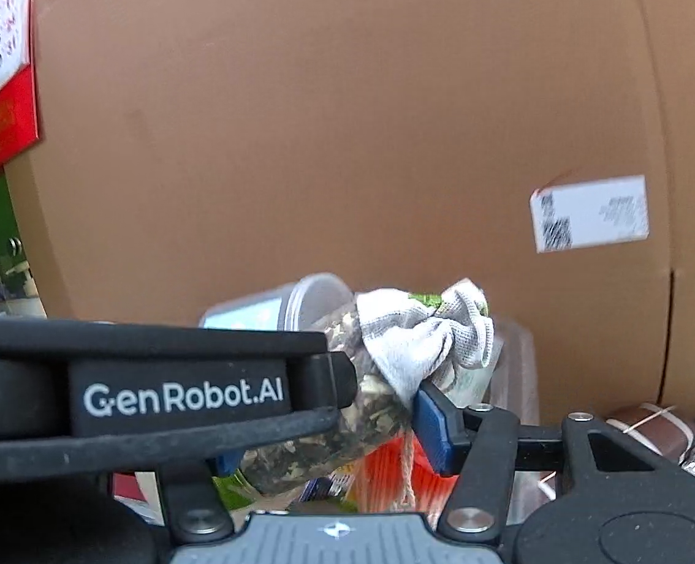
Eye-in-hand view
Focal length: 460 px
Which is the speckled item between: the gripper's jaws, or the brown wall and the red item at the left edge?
The gripper's jaws

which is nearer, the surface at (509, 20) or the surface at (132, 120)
surface at (509, 20)

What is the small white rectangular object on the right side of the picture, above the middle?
A label with printed codes

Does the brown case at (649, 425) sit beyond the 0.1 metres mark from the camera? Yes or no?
yes

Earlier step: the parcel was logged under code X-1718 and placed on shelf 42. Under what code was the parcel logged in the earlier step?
X-1718

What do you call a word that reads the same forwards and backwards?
A palindrome

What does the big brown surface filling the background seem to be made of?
Cardboard

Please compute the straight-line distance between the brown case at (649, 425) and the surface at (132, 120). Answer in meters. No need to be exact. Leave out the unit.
0.47

